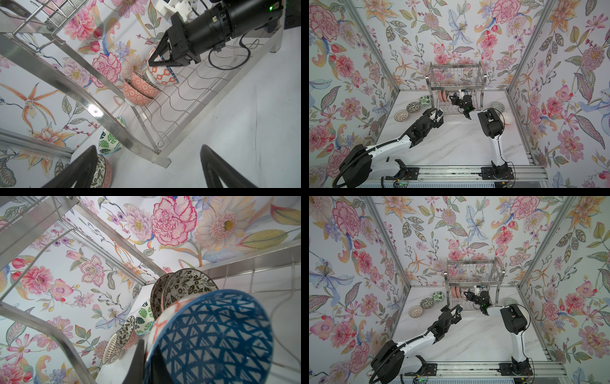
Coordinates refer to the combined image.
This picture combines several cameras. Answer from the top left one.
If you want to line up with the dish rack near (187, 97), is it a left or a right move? right
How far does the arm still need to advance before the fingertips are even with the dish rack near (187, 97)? approx. 22.5 centimetres
